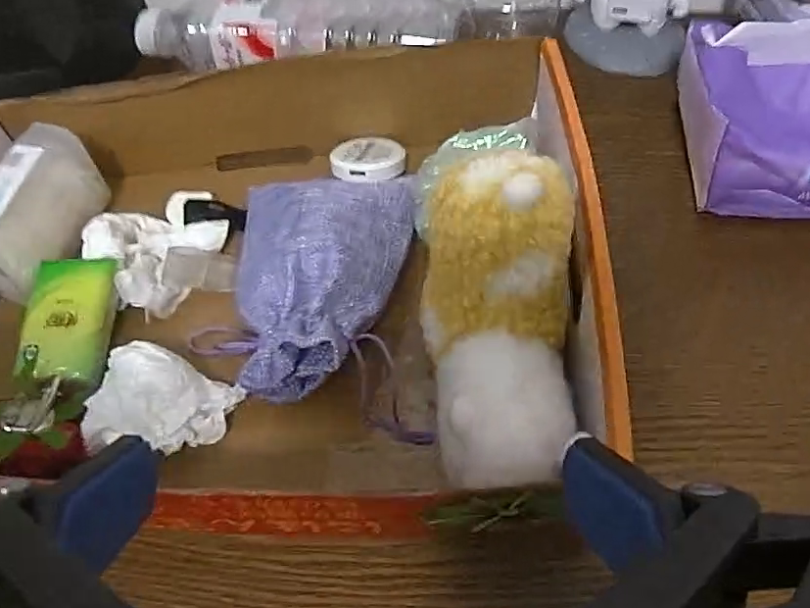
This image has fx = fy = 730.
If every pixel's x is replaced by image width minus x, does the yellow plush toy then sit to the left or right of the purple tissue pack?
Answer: Right
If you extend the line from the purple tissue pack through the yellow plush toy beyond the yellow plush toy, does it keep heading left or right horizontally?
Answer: Left
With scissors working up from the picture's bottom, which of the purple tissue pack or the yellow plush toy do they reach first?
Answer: The yellow plush toy
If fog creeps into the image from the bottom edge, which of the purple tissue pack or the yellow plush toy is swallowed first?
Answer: The yellow plush toy
